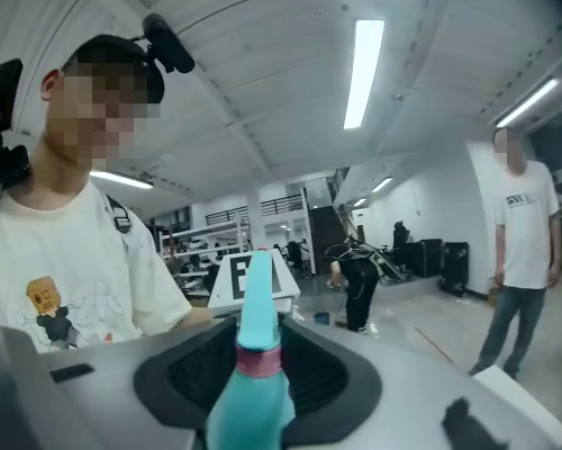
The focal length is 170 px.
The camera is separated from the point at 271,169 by 3.48m.
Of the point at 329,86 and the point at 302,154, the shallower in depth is the point at 329,86.
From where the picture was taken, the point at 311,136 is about 2.60m away.
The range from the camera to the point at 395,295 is 2.84m.
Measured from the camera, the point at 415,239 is 3.83m away.
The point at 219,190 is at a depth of 3.72m.
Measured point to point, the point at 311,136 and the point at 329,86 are 0.99m apart.
